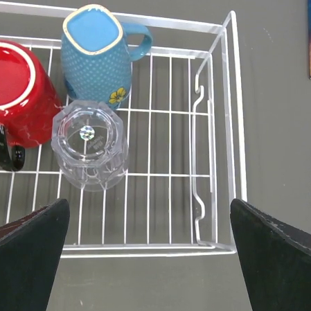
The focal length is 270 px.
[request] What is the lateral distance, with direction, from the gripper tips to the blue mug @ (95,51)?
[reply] 5.1 cm to the left, roughly.
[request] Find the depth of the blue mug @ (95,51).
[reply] 24.6 cm, roughly.
